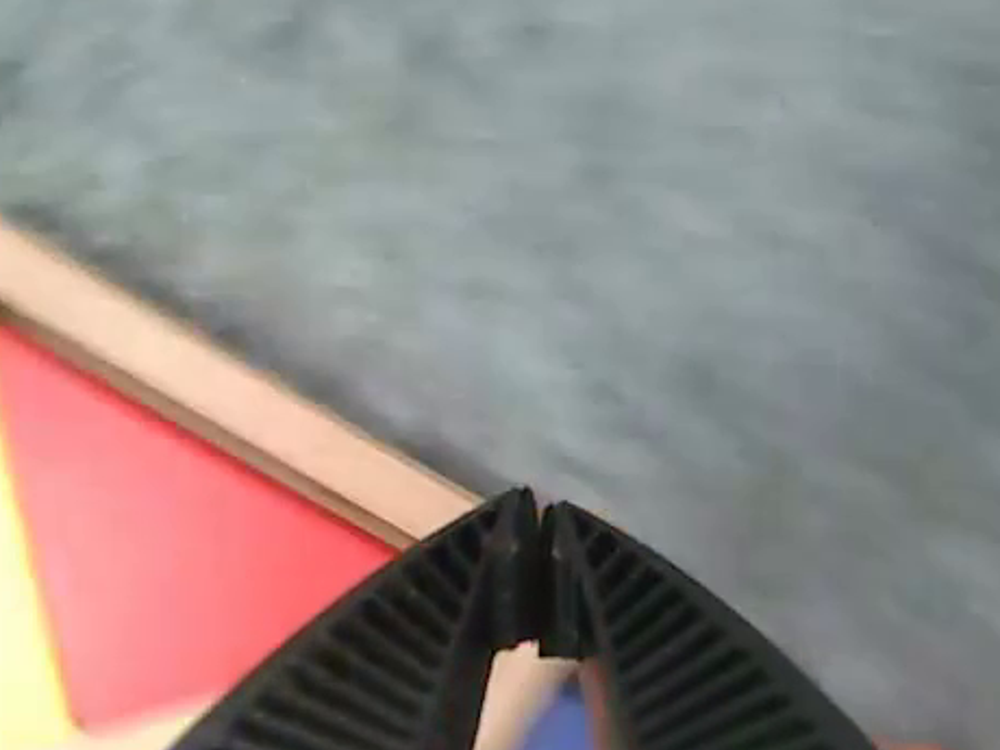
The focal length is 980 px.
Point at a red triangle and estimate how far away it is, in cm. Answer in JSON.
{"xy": [181, 564], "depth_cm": 15.9}
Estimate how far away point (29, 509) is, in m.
0.16
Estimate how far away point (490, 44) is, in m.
0.17
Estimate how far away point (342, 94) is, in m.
0.17
